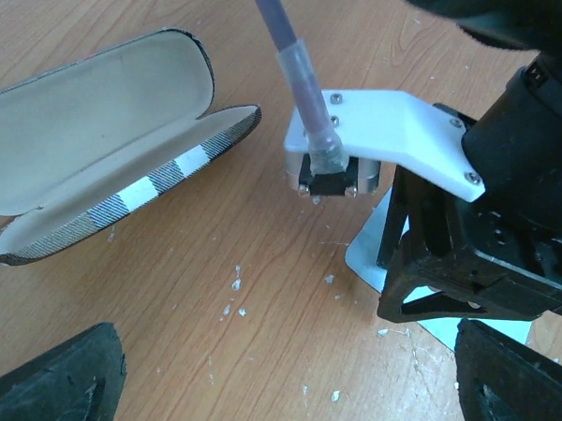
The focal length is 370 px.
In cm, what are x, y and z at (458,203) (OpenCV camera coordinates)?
(6.7, -0.3, 13.8)

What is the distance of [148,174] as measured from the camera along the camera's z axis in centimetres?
18.3

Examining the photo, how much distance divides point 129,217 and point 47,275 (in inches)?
2.11

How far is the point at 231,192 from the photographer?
0.246 meters

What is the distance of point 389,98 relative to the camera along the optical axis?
0.514 feet

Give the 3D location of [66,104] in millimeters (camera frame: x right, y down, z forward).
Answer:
(-122, -61, 207)

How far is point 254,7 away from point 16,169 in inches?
9.36

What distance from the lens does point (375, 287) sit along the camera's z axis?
240 millimetres

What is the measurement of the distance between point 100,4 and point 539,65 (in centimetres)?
30.6

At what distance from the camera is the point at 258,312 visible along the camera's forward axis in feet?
0.714

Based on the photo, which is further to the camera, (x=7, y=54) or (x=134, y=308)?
(x=7, y=54)

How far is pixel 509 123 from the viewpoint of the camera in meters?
0.132

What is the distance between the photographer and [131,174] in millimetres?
206

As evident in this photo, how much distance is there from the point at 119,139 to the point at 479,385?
0.227 meters

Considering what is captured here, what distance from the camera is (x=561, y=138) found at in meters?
0.119

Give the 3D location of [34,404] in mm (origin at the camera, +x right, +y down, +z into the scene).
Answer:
(-43, 34, 63)

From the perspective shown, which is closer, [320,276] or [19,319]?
[19,319]

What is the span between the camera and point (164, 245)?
222 millimetres

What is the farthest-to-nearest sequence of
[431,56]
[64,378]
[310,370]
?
[431,56], [310,370], [64,378]

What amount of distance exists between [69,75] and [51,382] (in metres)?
0.188

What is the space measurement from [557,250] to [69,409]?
167 millimetres

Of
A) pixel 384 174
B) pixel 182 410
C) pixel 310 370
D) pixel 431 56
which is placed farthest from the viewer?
pixel 431 56

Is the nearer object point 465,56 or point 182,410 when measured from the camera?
point 182,410
